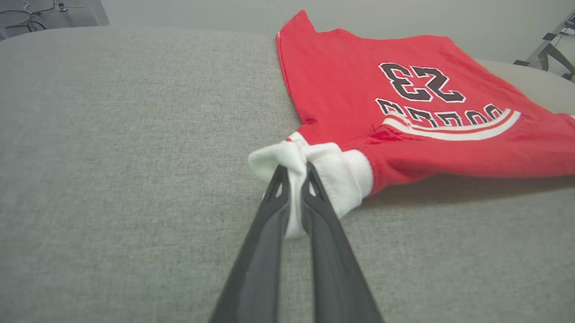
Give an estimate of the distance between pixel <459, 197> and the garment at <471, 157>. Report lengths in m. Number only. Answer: 0.032
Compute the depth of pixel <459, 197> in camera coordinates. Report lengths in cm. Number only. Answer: 16.4
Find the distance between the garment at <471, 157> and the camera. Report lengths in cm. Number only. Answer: 16.0
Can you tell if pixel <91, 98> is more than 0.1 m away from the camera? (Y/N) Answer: Y
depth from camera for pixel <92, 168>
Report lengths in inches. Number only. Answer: 5.5
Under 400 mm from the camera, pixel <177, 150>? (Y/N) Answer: Y
